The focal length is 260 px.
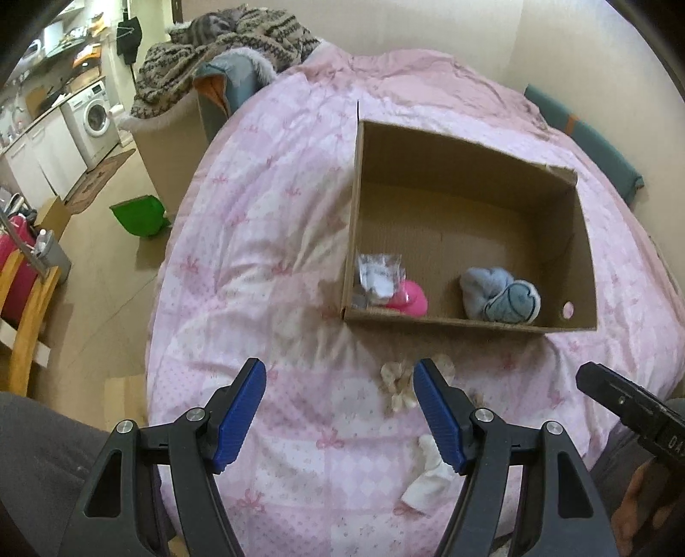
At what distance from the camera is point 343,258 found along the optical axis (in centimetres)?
30.8

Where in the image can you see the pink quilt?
(265,240)

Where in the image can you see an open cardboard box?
(574, 206)

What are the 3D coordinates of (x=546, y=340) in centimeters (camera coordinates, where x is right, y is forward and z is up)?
(27.0, 26.3, -6.5)

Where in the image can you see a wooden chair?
(25, 318)

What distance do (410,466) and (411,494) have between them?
0.034m

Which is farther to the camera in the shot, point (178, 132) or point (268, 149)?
point (178, 132)

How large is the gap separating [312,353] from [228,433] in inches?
6.93

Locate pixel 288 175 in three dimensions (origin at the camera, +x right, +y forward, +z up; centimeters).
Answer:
(-8.0, 38.0, 18.2)

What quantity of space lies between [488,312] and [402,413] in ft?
0.448

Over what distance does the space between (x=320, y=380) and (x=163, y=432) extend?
178 mm

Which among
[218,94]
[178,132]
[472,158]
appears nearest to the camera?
[472,158]

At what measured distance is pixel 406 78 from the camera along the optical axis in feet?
3.122

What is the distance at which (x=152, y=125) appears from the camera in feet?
1.643

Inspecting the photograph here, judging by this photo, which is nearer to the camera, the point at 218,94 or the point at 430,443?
the point at 430,443

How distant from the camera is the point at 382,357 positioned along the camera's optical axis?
25.2cm

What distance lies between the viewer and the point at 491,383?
0.778ft

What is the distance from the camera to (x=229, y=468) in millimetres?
179

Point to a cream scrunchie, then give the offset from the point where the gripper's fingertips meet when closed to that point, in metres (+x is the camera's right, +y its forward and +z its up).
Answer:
(396,381), offset (0.052, 0.095, -0.047)

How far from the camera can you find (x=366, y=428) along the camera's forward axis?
21.5 cm

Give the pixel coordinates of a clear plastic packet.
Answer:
[378, 273]

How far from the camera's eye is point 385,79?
0.932 meters

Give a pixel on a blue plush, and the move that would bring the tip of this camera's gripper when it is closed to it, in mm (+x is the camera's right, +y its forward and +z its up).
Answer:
[498,296], offset (168, 111, 29)
